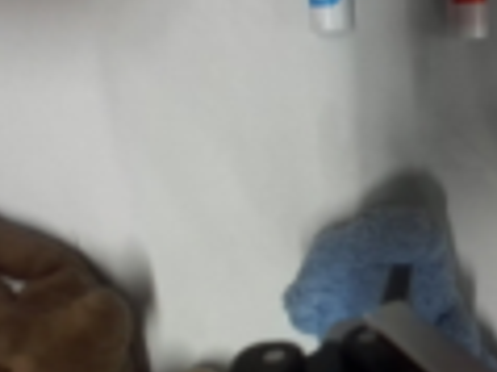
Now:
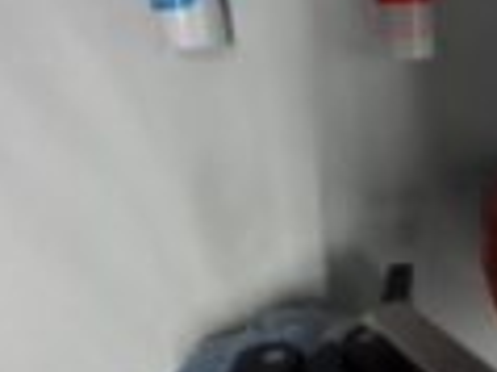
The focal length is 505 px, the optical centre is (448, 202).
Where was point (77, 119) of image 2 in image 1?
[247, 76]
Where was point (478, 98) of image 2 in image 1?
out of view
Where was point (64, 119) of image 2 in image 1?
[238, 76]
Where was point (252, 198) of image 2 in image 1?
[359, 132]
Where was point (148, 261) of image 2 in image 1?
[286, 175]
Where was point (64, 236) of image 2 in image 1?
[231, 157]
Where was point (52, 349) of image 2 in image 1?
[215, 237]
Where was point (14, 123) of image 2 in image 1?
[205, 79]
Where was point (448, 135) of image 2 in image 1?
[493, 90]
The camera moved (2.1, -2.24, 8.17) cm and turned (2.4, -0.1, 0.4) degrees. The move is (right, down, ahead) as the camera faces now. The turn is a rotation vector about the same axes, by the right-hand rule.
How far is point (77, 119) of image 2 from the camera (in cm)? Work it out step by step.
Match in image 1: (247, 76)
Lens distortion: small
Corrected for the turn = (247, 76) rotated by (-2.4, 0.1, -0.4) degrees = (249, 100)
Disparity in x = 249 - 77 = 172 px
Pixels from centre = 249 - 448 = -199 px
Depth = (focal length * move right - pixels from centre * move ahead) / disparity = (505 * 2.1 - (-199) * 8.17) / 172 = (1060.5 - (-1625.83)) / 172 = 2686.33 / 172 = 15.6 cm
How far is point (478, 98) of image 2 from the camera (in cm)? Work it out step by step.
Match in image 1: out of view, so can't triangulate
Depth by eye: about 15.8 cm
